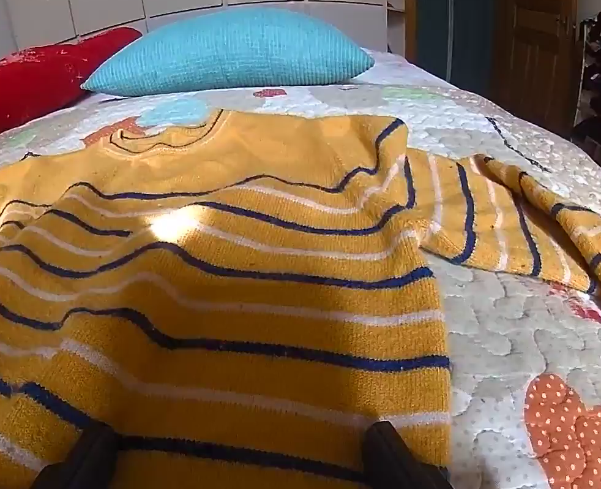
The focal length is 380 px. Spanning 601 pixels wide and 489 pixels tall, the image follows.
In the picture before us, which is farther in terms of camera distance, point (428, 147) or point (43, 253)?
point (428, 147)

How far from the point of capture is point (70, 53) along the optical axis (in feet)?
2.39

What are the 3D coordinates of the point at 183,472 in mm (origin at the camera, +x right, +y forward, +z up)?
(-32, 88, -63)

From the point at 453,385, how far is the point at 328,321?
2.10 inches

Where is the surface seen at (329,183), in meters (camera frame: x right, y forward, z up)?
(0.018, 0.232, 0.038)

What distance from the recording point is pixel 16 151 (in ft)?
1.32

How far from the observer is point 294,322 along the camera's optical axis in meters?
0.14

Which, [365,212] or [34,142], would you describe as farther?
[34,142]

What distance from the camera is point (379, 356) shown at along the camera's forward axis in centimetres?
12.7

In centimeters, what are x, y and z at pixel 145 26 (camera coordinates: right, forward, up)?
(-76.5, 171.2, 125.7)

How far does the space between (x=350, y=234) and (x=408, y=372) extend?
0.08 metres

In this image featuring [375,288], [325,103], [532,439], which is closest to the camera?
[532,439]

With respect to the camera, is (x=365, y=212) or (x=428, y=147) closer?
(x=365, y=212)

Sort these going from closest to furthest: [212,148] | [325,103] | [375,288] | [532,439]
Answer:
[532,439]
[375,288]
[212,148]
[325,103]

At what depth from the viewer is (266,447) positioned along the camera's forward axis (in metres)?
0.10

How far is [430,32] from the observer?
253.8cm

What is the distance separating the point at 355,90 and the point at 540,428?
45.2 cm

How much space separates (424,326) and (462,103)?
405 mm

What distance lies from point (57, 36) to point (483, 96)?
3.12 meters

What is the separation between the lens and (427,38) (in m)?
2.57

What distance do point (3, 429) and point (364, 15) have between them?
220.3cm

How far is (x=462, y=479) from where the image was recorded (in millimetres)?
92

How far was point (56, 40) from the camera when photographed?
1.65 m
